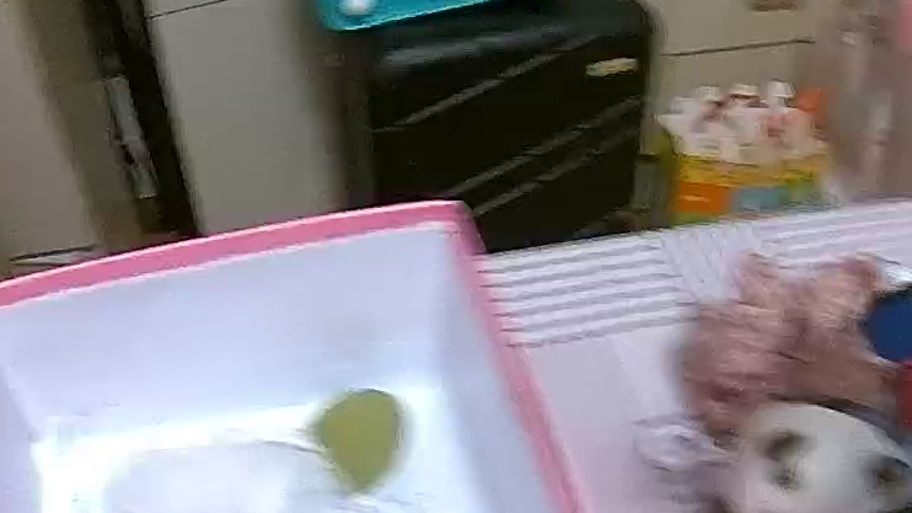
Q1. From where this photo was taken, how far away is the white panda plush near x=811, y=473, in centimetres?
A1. It's 30.7 centimetres away.

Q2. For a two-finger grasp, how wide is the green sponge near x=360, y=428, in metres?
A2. About 0.038 metres across.

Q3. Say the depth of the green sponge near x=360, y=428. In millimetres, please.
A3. Its depth is about 381 millimetres.

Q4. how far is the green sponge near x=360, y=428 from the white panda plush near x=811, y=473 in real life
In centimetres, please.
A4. roughly 18.1 centimetres

